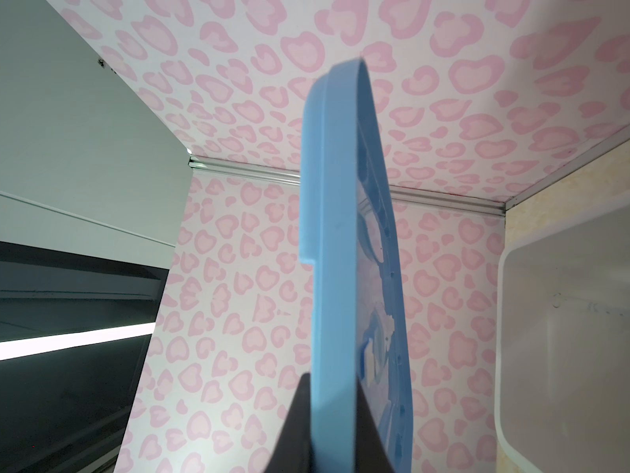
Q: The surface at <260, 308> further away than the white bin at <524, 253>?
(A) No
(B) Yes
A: B
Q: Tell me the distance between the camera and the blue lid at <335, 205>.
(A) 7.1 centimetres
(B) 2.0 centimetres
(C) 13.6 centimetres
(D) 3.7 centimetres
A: A
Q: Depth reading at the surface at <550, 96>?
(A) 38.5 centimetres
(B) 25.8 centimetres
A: A
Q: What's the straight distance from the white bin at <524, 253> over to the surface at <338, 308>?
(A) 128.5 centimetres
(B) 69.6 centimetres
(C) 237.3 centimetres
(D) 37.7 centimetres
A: D
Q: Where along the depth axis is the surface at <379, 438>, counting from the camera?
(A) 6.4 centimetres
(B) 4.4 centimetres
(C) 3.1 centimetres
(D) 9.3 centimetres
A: A
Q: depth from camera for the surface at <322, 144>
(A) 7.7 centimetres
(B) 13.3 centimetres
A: A
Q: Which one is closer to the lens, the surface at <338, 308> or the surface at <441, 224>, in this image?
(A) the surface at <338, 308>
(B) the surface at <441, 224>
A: A
